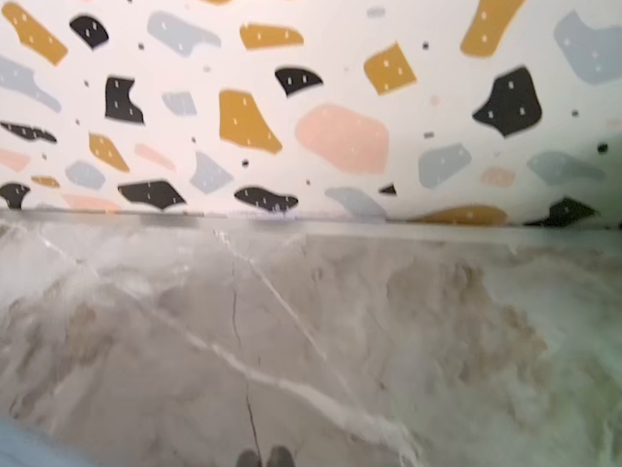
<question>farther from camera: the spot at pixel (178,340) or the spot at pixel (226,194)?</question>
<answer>the spot at pixel (226,194)</answer>
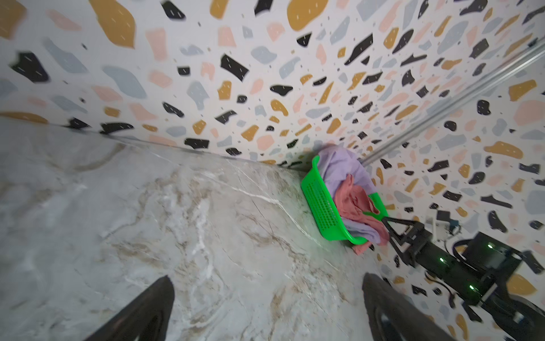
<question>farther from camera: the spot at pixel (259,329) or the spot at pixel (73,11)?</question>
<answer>the spot at pixel (259,329)</answer>
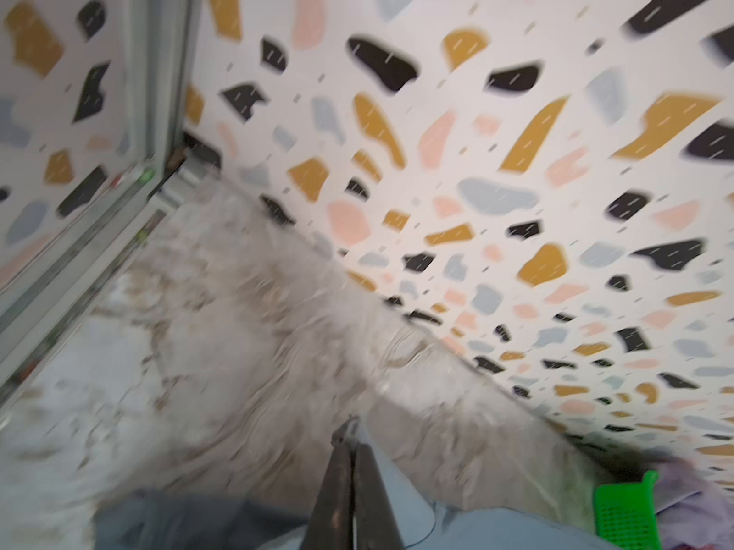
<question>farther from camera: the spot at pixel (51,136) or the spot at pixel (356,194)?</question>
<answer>the spot at pixel (356,194)</answer>
